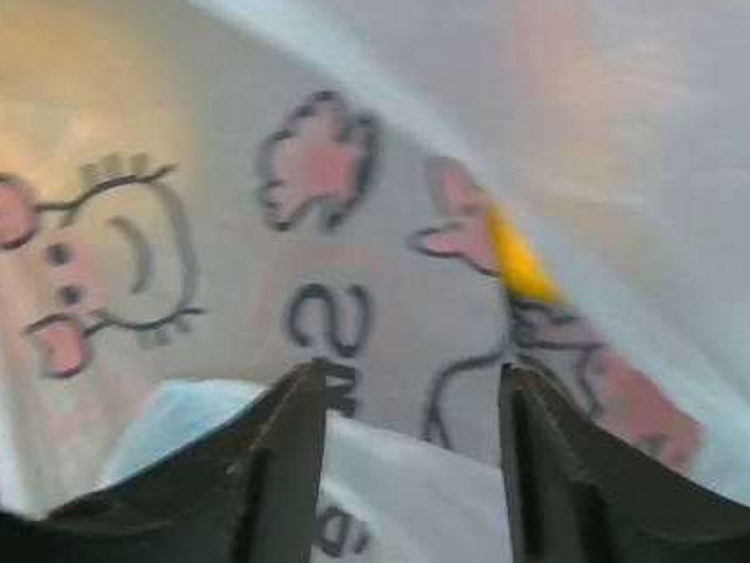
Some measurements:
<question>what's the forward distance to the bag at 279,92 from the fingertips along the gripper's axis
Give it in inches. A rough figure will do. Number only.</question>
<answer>5</answer>
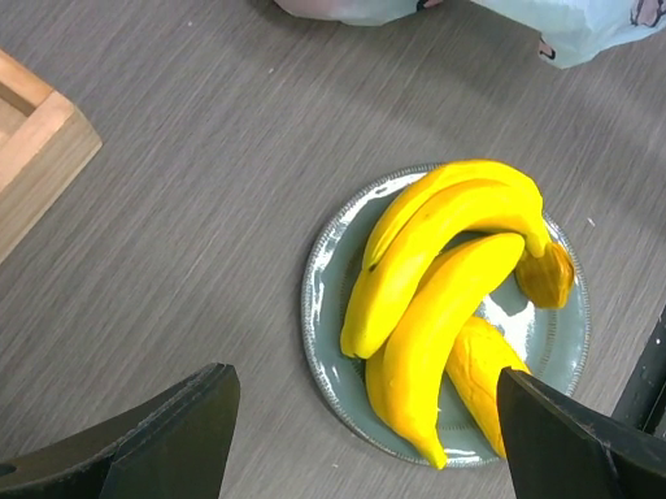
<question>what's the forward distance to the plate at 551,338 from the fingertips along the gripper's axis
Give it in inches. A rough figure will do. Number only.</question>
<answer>6</answer>
